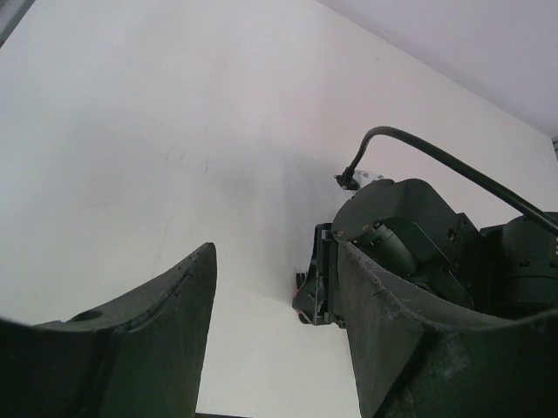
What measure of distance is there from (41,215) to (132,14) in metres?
0.30

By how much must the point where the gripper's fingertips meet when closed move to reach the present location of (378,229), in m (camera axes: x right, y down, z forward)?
(0.061, -0.007, 0.056)

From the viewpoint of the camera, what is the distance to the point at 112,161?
14.71 inches

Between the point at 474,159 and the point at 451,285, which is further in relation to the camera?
the point at 474,159

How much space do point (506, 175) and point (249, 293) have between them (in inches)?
25.42

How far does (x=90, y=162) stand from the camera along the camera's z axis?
363 mm

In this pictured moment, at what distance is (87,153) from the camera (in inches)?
14.37

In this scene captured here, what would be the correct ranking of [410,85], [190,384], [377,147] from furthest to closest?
[410,85] → [377,147] → [190,384]

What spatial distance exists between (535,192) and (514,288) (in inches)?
28.33

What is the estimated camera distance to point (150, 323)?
0.07 meters

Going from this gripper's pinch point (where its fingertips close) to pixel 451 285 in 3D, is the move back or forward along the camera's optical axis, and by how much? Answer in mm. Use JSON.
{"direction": "forward", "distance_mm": 51}

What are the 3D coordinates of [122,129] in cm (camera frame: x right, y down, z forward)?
(-18.5, -9.4, 39.2)

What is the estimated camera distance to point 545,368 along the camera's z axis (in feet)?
0.13

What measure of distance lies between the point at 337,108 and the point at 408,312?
531mm

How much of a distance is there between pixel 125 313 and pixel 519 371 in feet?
0.24

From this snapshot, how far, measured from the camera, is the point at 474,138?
719mm

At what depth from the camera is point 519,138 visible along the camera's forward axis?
0.81m

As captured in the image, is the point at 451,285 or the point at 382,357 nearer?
the point at 382,357

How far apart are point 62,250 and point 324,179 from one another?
0.34m

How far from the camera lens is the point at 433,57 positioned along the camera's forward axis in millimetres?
736

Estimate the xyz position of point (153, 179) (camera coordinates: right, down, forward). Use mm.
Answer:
(-146, -34, 387)

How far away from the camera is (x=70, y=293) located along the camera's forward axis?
12.37 inches

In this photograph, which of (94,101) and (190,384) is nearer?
(190,384)

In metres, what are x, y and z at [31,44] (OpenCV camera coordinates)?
(-0.283, -0.187, 0.381)

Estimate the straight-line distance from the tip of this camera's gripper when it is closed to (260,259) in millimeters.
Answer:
264

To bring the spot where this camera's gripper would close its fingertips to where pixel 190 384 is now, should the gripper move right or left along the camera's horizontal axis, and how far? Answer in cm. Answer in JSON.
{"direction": "left", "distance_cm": 2.7}

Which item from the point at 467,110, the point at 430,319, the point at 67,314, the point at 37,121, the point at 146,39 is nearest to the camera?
the point at 430,319
